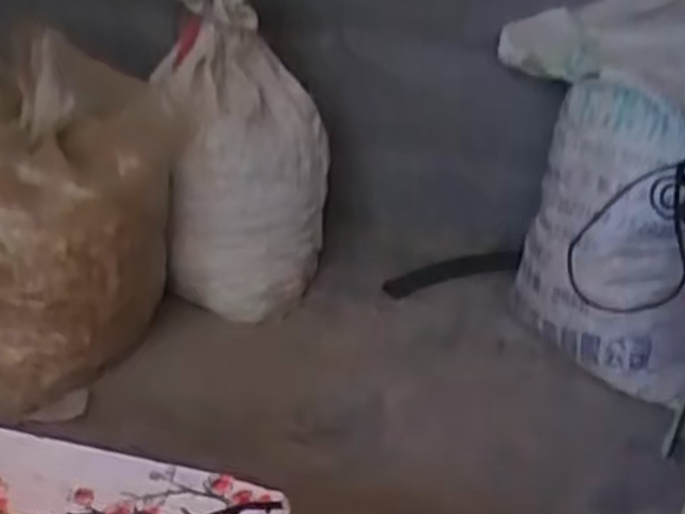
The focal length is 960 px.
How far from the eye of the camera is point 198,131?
122.8 centimetres

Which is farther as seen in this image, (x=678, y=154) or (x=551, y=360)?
(x=551, y=360)

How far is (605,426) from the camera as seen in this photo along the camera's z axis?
1302 mm

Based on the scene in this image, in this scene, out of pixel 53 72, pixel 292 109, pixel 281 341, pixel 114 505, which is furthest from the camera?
pixel 281 341

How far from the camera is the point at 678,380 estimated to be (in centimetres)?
139.8

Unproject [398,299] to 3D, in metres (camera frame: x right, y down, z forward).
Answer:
(0.091, 0.068, 1.535)

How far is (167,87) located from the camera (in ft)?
4.226

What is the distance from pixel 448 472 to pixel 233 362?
38.5 centimetres

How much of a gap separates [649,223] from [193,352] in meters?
0.680

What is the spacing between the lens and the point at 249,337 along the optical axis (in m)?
1.453

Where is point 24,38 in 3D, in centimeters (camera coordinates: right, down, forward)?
(-36.8, -25.3, 118.0)

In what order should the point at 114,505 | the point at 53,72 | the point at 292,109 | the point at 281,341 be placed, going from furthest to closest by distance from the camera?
the point at 281,341
the point at 292,109
the point at 53,72
the point at 114,505

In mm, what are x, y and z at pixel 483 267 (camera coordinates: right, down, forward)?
(252, 18, 1698)

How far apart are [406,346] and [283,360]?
0.613 feet

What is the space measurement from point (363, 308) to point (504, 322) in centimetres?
23.1

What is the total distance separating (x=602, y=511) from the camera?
1.217 metres

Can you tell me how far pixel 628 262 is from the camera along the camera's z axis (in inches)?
53.89

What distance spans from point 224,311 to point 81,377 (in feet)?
0.751

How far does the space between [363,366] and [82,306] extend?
0.437 meters

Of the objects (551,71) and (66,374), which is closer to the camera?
(66,374)

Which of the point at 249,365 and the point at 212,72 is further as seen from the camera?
the point at 249,365

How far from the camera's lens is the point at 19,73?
1184 millimetres

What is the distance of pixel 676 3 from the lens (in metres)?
1.427
